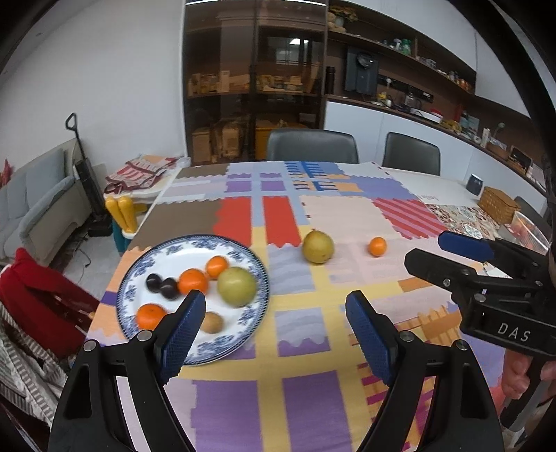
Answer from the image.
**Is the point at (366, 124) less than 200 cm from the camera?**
Yes.

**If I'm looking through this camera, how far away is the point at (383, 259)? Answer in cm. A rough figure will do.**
It's about 33 cm away.

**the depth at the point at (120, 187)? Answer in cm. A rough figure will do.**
I'd say 101 cm.

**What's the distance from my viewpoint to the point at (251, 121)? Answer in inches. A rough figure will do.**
45 in or so.

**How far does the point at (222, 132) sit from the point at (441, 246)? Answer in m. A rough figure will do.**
About 1.37 m.

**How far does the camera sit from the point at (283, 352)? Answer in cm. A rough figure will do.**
Around 21 cm.

